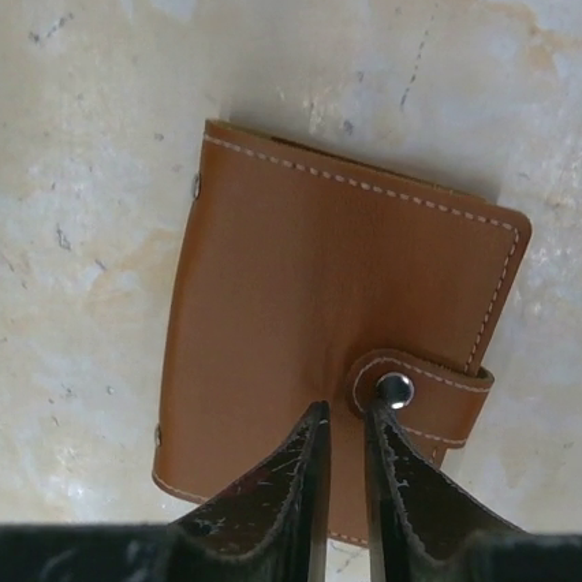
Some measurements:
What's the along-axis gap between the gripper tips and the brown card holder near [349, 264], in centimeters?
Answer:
Around 2.4 centimeters forward.
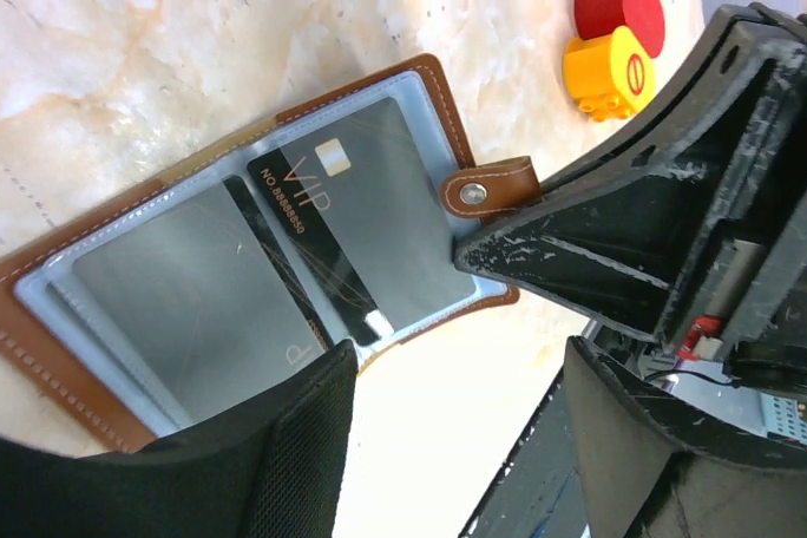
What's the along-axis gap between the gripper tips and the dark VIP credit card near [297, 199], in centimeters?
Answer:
Around 5.0 centimeters forward.
